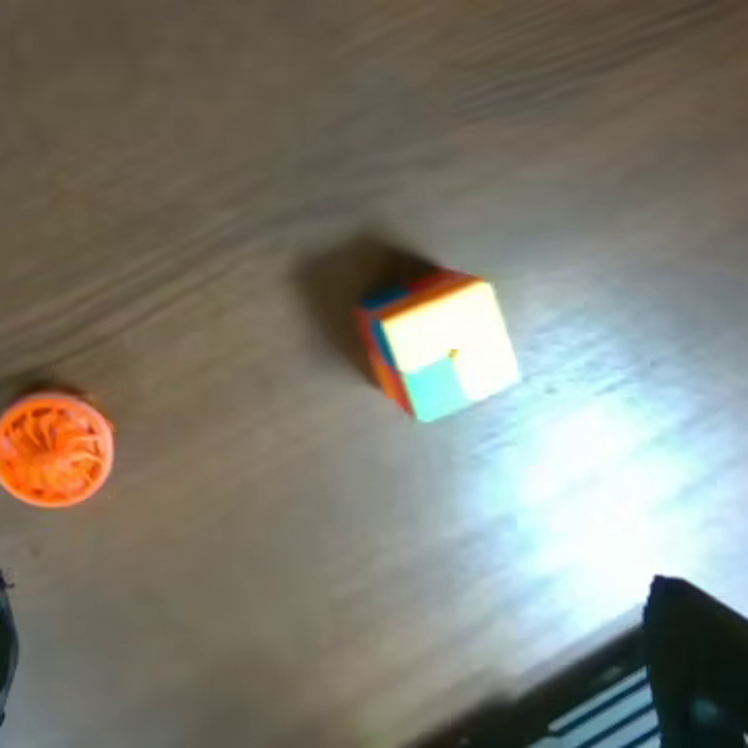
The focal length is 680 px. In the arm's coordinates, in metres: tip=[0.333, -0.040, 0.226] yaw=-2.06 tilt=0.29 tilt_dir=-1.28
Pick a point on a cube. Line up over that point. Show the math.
Cube: at (431, 323)
Where the gripper would land: (212, 335)
Error right in the picture ≈ 0.091 m
Error up in the picture ≈ 0.011 m
Picture right, in the arm's axes = (cos(yaw), sin(yaw)) = (cos(-2.06), sin(-2.06)) = (-0.470, -0.883)
Picture up, in the arm's axes = (-sin(yaw), cos(yaw)) = (0.883, -0.470)
Move = error right × picture right + error up × picture up = 0.091 × (-0.470, -0.883) + 0.011 × (0.883, -0.470) = (-0.033, -0.086) m
New position = tip + move = (0.333, -0.040) + (-0.033, -0.086) = (0.300, -0.126) m
Length of the move = √((-0.033)² + (-0.086)²) = 0.092 m
Already lined up (within 0.02 m)? 0.092 ≥ 0.02, so no
